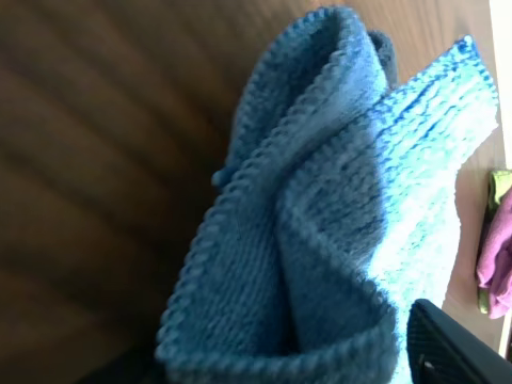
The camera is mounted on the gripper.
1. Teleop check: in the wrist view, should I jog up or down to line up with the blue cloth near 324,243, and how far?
A correction of 26 mm up.
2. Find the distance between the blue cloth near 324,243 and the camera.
Around 81 mm.
